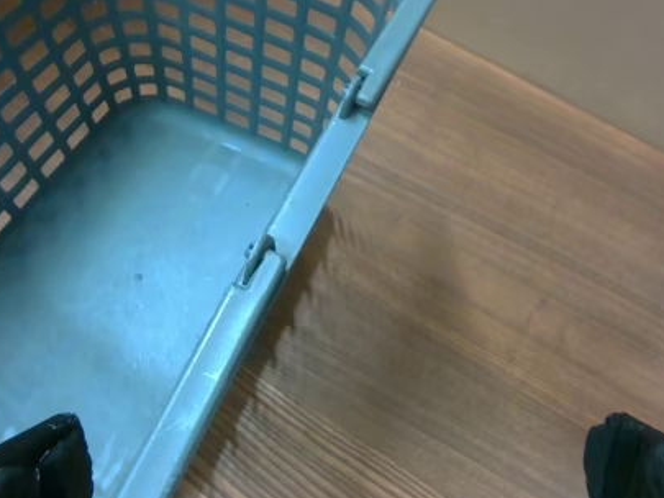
[request] Check: the point at x=225, y=448 nearer than 90 centimeters to camera? Return JSON.
[reply] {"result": true}
[request] Distance of the point at x=23, y=107 from the lens (centimeters)? Return JSON.
[reply] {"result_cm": 45.3}
[request] Which of the point at x=243, y=410 or the point at x=656, y=289 is the shorter distance from the camera? Return JSON.
[reply] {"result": "point at x=243, y=410"}
[request] Distance, the point at x=225, y=448 to the point at x=310, y=253 (centimeters)? Return JSON.
[reply] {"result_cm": 19.6}
